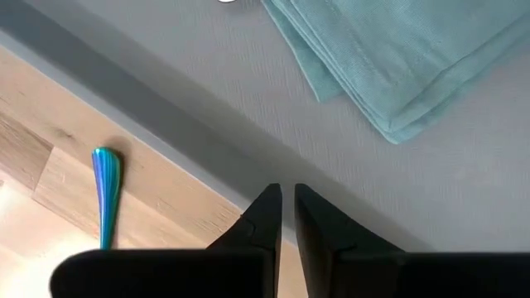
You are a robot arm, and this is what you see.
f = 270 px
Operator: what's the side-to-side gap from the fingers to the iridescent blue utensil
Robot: About 11.2 centimetres to the left, I think.
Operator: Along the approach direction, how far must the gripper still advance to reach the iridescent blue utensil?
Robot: Still 5.3 centimetres.
